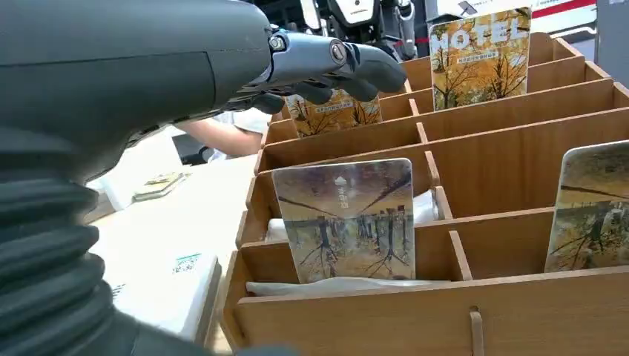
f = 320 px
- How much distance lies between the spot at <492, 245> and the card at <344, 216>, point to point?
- Around 6.0 centimeters
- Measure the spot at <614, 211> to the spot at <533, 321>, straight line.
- Around 4.4 centimeters
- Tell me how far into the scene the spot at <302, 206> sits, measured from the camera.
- Around 12.2 centimeters
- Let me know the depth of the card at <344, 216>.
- Around 12.1 centimeters
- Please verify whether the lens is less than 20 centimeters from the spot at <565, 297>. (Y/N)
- Y
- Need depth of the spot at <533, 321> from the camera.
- Around 10.6 centimeters
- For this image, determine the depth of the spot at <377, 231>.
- Around 12.2 centimeters
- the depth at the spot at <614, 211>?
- Around 10.1 centimeters
